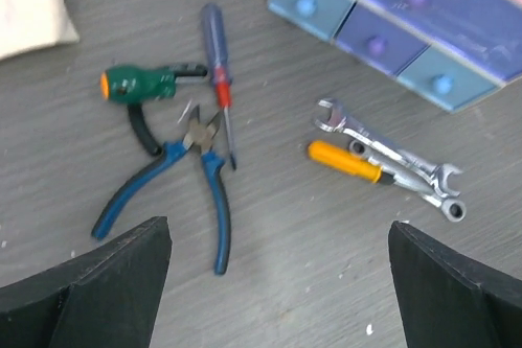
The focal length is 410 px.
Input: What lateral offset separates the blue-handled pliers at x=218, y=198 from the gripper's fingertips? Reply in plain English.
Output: Estimate: 5.7 cm to the left.
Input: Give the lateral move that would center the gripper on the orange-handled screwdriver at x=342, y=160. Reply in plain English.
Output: Approximately 5.7 cm to the right.
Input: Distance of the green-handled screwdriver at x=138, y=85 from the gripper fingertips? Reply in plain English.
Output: Around 25.2 cm to the green-handled screwdriver at x=138, y=85.
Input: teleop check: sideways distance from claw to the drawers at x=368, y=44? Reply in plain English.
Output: From here, 8.4 cm to the right.
